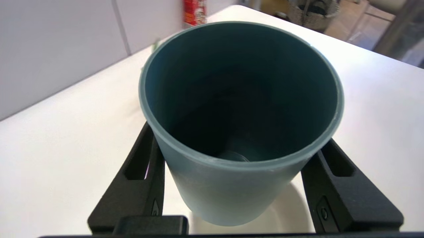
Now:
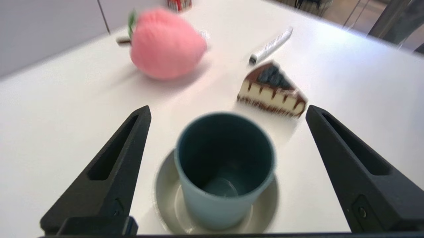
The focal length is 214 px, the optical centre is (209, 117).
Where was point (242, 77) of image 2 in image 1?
hidden
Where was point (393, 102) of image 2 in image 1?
[407, 118]
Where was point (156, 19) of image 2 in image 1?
hidden
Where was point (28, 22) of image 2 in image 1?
[56, 50]
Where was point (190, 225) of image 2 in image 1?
out of view
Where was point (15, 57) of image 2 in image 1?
[43, 81]
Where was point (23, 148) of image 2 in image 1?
[52, 169]
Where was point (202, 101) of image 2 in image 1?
hidden
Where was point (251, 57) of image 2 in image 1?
hidden
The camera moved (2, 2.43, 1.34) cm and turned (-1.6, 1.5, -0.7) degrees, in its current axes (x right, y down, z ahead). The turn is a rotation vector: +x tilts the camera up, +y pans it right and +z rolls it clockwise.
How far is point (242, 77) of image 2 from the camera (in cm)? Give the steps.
Same point in image 1: hidden, so can't triangulate
Depth by eye ≈ 41.8 cm
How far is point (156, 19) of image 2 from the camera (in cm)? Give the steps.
Same point in image 1: hidden, so can't triangulate
Depth by eye ≈ 33.5 cm
